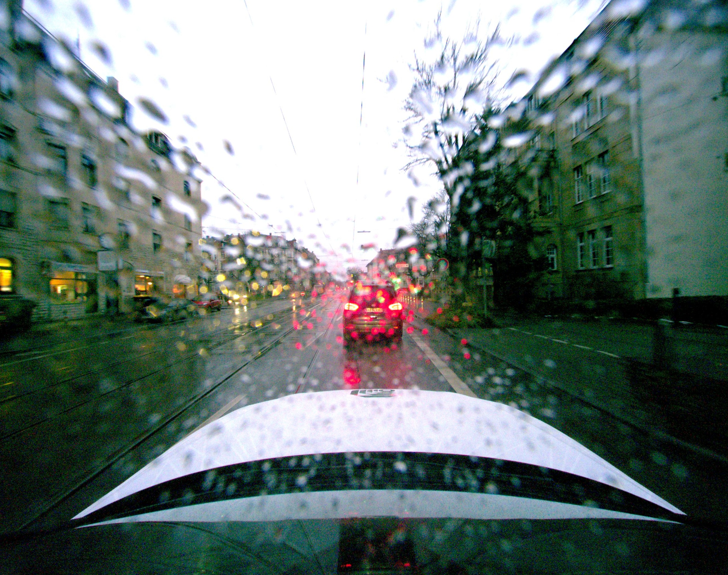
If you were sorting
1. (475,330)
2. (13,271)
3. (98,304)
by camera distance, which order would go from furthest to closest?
(98,304), (13,271), (475,330)

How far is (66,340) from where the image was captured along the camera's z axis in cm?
1127

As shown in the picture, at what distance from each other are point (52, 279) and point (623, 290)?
32.0 m

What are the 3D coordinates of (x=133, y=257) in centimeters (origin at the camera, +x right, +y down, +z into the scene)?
(-1971, -235, 2276)

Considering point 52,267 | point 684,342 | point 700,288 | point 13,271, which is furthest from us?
point 52,267

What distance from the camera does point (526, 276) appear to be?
12.3 metres

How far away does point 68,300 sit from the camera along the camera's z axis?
1739 centimetres

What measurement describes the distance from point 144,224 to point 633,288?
116ft

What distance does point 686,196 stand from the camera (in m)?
13.5

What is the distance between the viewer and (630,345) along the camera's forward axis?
6217 millimetres

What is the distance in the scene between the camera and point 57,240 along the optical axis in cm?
1634

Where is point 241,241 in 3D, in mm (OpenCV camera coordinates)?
(-23974, -8186, 51017)

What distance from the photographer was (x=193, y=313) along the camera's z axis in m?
19.8

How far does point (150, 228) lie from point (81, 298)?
30.3 ft

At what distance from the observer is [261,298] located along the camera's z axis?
5053 centimetres

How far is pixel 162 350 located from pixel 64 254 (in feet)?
53.2

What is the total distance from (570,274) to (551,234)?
2787 millimetres

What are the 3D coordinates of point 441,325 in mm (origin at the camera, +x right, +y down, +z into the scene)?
(2828, 1526, 10606)

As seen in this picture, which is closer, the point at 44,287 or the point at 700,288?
the point at 700,288

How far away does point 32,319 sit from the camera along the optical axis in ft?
40.5

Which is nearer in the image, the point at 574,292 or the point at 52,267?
the point at 574,292

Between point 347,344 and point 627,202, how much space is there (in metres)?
16.0
